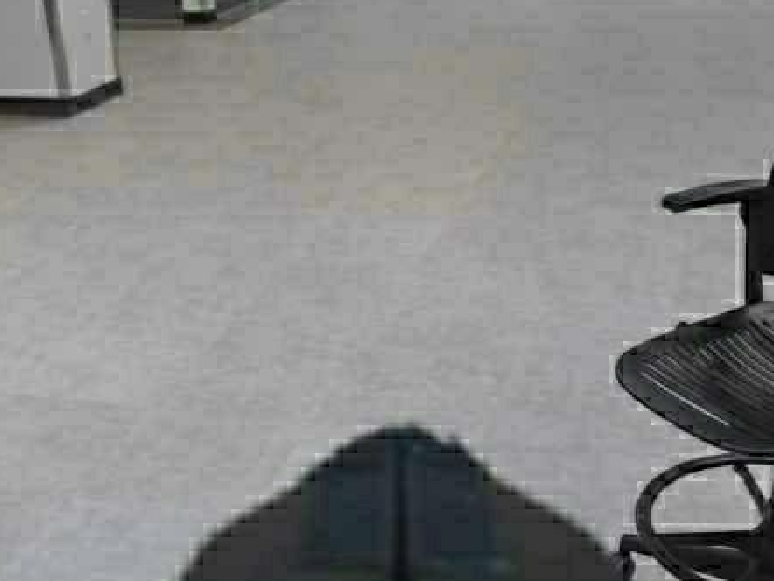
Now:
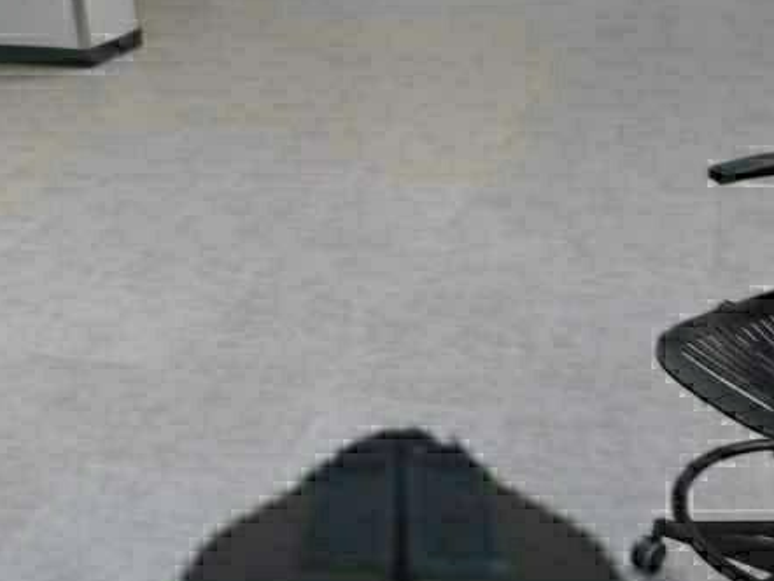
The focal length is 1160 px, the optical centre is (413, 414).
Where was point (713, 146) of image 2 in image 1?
[683, 177]
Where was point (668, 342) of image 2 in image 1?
[625, 360]
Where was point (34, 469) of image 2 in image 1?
[19, 507]
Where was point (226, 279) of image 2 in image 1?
[206, 318]
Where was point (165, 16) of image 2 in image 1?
[143, 65]
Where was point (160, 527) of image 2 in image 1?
[143, 559]
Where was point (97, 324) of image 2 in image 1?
[79, 365]
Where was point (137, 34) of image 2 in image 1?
[116, 83]
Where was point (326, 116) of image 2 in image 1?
[302, 158]
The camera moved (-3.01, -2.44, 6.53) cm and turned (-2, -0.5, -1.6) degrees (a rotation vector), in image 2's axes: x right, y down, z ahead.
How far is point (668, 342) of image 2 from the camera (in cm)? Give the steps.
Same point in image 1: (625, 360)
Lens distortion: small
Corrected for the turn = (625, 360) rotated by (2, 0.5, 1.6) degrees = (638, 325)
Disparity in x = 638 - 668 = -30 px
Pixels from centre = 638 - 413 = 225 px
Depth = (focal length * move right - pixels from centre * move ahead) / disparity = (1160 * (-3.01) - 225 * 6.53) / (-30) = (-3491.6 - 1469.25) / (-30) = -4960.85 / (-30) = 165.4 cm
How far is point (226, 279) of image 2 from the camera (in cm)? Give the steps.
Same point in image 1: (206, 318)
Lens distortion: small
Corrected for the turn = (206, 318) rotated by (2, 0.5, 1.6) degrees = (219, 272)
Disparity in x = 219 - 226 = -7 px, too small to triangulate
Depth by eye ~ 319.1 cm
